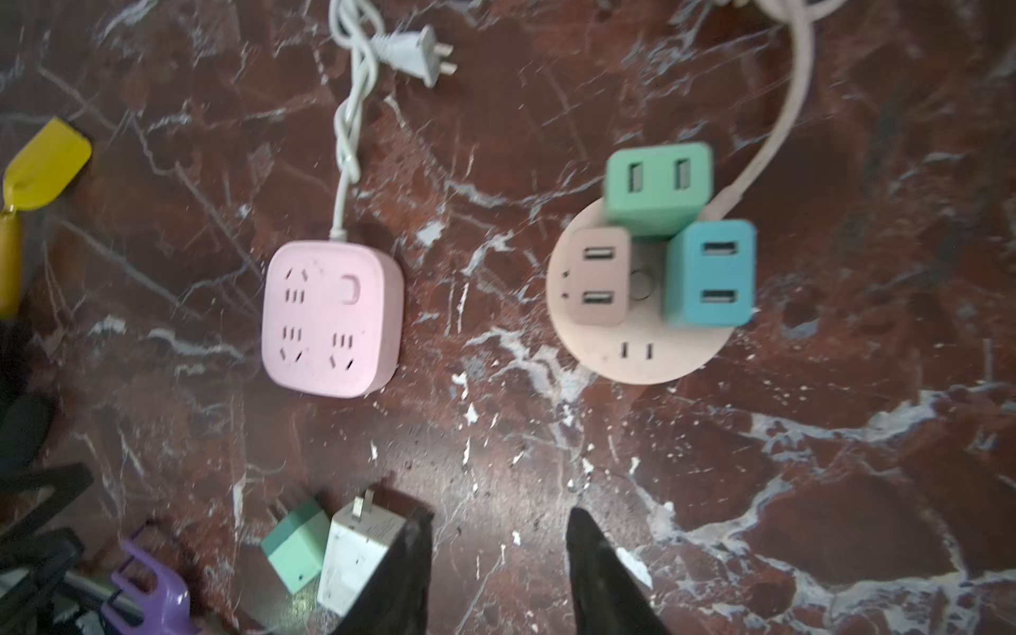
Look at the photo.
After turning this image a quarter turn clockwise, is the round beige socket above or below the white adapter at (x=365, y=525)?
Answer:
below
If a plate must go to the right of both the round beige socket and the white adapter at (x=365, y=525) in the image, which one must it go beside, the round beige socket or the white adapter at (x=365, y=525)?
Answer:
the round beige socket
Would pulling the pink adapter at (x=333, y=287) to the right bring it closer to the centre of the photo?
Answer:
yes
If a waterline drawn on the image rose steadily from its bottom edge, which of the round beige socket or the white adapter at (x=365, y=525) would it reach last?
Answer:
the round beige socket
